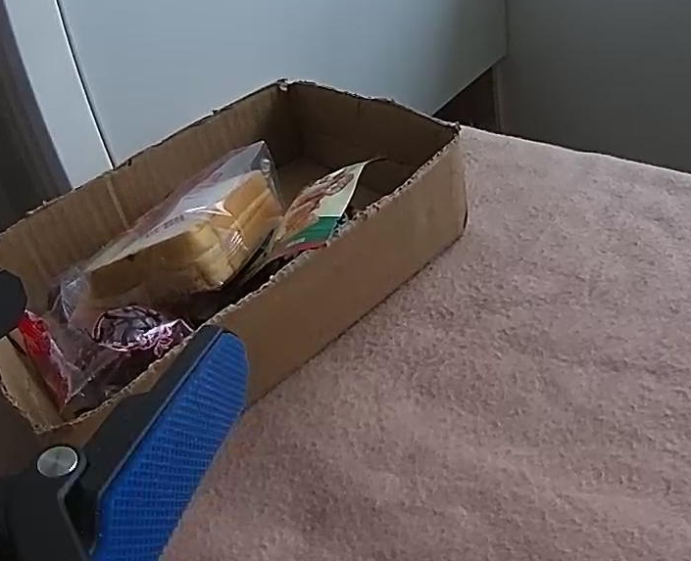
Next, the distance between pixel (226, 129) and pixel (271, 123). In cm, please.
3.6
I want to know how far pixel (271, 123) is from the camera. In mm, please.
417
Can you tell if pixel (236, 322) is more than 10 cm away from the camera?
yes
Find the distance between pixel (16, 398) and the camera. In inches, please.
9.1
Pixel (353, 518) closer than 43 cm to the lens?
yes
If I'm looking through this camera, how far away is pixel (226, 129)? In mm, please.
397
